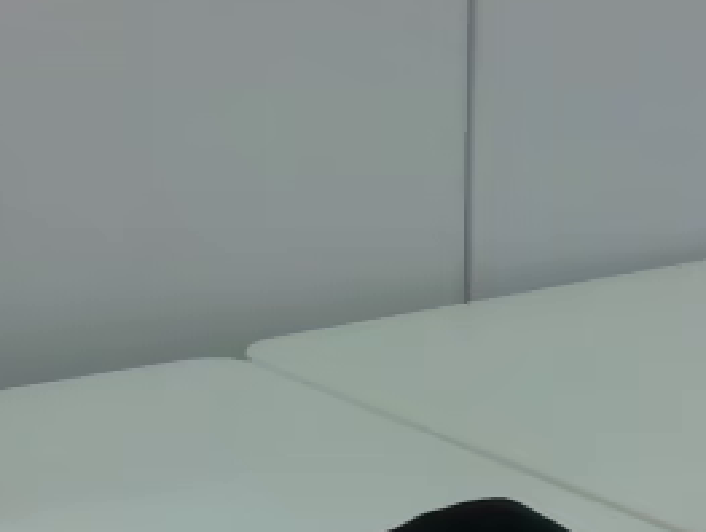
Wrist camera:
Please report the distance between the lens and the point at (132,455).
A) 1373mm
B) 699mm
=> B) 699mm
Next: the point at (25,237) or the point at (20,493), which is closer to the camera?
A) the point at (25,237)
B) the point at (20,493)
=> B) the point at (20,493)
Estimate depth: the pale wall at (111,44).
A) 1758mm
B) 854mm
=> B) 854mm
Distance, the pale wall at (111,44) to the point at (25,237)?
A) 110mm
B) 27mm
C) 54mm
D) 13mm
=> A) 110mm
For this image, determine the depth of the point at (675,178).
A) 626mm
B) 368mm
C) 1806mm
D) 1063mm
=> D) 1063mm
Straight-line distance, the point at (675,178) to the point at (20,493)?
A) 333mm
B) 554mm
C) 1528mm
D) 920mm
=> B) 554mm
